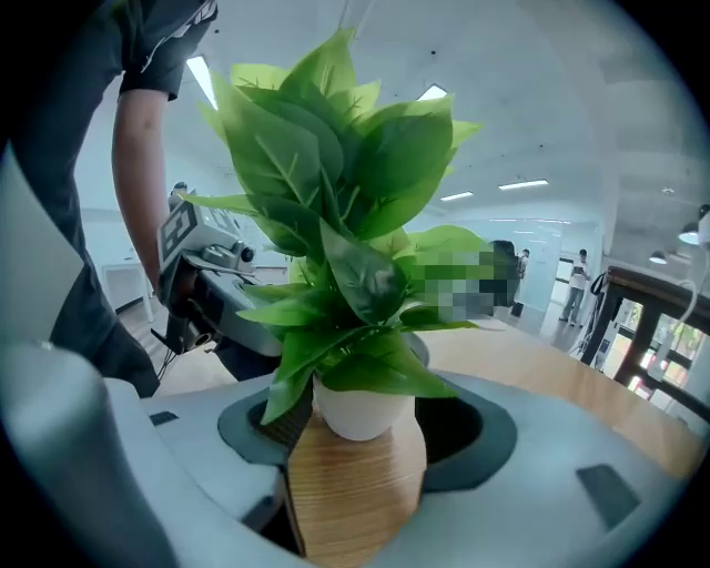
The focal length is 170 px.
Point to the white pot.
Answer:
(357, 408)

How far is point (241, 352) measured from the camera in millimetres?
136

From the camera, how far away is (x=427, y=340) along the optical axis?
36.8 cm
